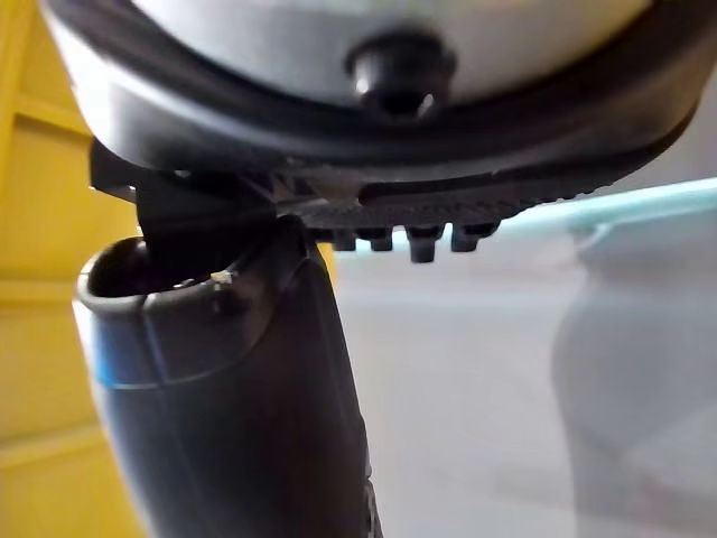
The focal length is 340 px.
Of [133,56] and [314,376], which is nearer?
[133,56]

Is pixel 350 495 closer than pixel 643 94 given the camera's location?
No

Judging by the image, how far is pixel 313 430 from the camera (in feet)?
0.229

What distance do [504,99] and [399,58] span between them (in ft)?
0.065

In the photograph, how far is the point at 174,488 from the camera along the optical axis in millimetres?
62

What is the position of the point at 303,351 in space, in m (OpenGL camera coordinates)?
(-0.013, -0.016, -0.068)

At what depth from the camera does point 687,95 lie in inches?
2.20

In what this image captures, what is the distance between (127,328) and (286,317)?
0.026 metres

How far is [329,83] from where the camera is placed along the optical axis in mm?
54

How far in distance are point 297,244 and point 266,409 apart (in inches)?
1.29

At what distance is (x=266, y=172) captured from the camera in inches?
2.50

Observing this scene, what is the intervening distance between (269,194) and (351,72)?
0.093ft

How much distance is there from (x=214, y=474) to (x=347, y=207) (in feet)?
0.193

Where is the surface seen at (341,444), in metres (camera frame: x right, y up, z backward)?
(-0.005, -0.038, -0.076)

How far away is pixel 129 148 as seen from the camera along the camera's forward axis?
0.194 feet

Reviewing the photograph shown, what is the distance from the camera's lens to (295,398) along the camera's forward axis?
67 mm

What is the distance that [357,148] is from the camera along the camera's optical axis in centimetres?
5.7

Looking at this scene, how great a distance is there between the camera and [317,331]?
72mm

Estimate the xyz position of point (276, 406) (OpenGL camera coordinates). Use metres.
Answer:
(-0.017, -0.025, -0.064)

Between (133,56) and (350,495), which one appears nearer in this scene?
(133,56)

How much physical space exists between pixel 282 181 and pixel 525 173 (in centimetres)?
4.7
